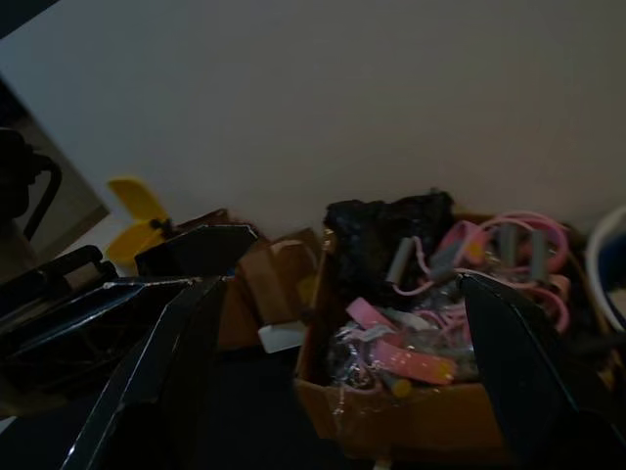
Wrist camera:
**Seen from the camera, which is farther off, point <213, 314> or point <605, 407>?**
point <213, 314>

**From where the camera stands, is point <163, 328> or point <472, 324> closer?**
point <163, 328>

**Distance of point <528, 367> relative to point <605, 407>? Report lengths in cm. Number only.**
1.4

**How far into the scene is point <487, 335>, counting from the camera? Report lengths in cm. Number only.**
9.3

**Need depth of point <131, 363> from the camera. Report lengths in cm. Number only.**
7.2

